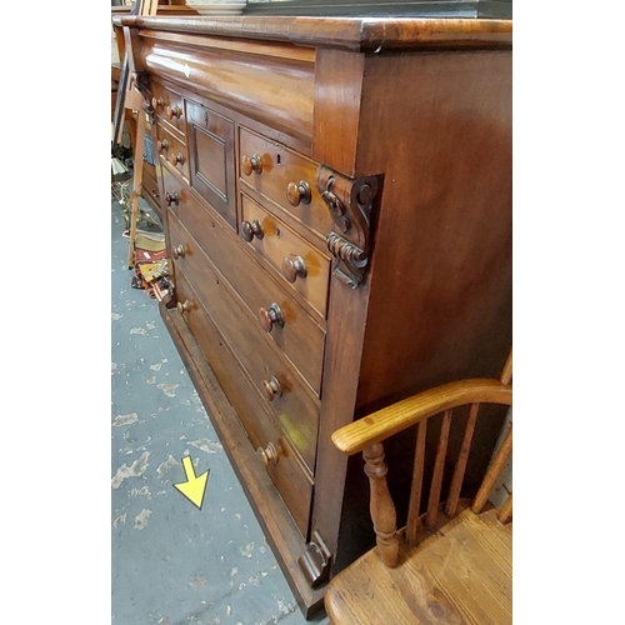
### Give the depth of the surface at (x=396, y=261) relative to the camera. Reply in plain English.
From the lens, the surface at (x=396, y=261) is about 96.5 cm away.

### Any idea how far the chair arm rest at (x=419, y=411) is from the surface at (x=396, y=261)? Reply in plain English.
Going straight from the chair arm rest at (x=419, y=411) to the surface at (x=396, y=261) covers 25.6 cm.

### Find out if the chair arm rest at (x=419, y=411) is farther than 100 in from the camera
nope

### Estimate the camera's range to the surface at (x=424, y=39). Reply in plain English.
The camera sees the surface at (x=424, y=39) at a depth of 78.8 cm.

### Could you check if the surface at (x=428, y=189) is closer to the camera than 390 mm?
nope

